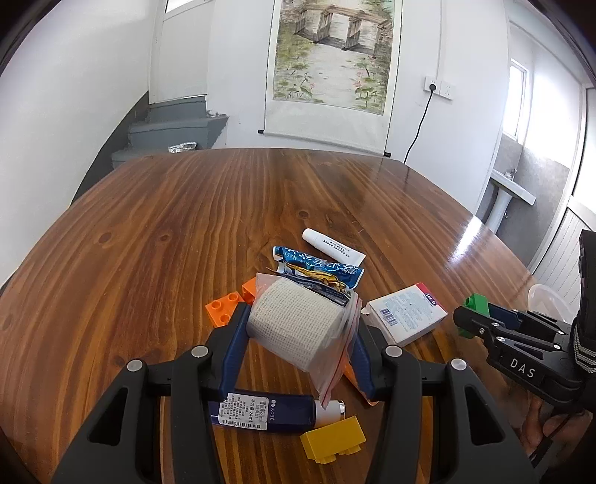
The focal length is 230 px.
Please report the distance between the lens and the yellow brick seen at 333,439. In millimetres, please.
Around 93 millimetres.

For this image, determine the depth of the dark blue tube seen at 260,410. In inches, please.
Around 4.5 inches.

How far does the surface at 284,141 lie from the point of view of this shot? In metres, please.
Around 1.282 metres.

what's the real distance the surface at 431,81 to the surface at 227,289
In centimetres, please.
Around 129.9 centimetres.

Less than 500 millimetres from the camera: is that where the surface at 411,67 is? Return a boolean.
False

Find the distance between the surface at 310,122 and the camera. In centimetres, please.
Around 116.8 centimetres.

